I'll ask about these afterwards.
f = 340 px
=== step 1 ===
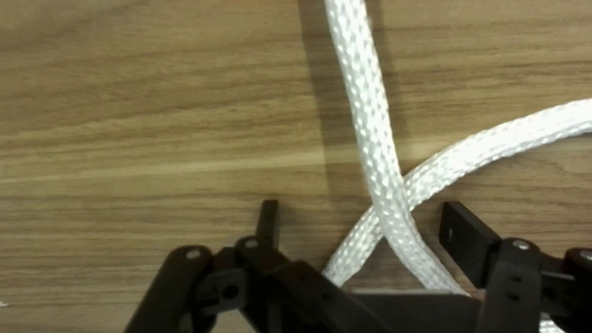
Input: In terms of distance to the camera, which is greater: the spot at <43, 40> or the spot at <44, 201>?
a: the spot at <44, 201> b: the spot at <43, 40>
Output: a
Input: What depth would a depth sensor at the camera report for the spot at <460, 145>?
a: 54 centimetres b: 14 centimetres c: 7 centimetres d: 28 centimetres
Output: b
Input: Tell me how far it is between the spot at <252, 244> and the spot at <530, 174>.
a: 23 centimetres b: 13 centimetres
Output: b
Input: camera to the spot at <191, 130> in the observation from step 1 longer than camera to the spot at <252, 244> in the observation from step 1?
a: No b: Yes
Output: b
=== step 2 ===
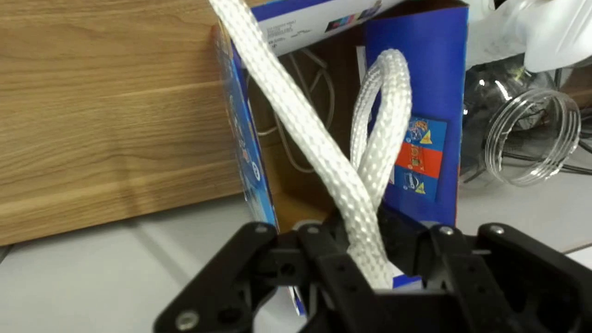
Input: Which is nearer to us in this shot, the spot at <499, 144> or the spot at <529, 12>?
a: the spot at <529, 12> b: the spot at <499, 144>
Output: a
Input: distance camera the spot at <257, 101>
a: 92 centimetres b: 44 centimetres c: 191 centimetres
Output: b
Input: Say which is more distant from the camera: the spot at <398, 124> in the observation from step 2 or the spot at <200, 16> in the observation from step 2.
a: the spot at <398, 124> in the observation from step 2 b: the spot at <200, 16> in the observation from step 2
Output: b
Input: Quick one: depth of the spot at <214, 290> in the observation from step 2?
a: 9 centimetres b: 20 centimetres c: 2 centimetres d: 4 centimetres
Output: a
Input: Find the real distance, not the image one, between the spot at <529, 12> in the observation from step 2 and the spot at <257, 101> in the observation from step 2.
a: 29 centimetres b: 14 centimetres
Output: a
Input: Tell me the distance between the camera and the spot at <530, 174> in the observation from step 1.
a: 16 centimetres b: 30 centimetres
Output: a
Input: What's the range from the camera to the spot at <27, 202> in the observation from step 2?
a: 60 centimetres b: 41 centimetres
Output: b
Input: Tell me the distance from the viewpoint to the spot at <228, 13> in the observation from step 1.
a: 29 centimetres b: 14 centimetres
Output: b
